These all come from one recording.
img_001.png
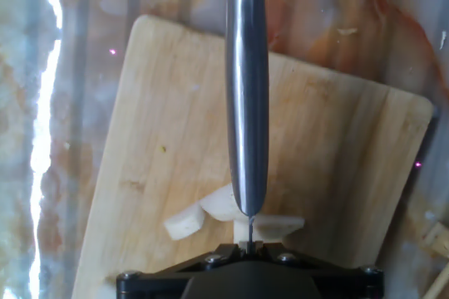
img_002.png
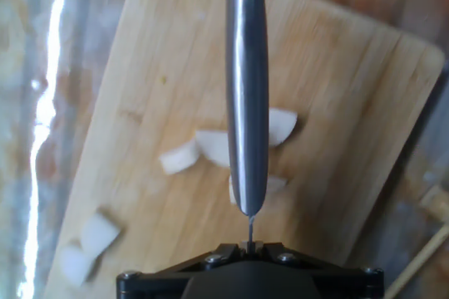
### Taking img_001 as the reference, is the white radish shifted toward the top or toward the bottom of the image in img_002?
toward the top

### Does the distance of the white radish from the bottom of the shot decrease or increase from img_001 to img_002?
increase

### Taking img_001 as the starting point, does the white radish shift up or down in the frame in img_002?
up

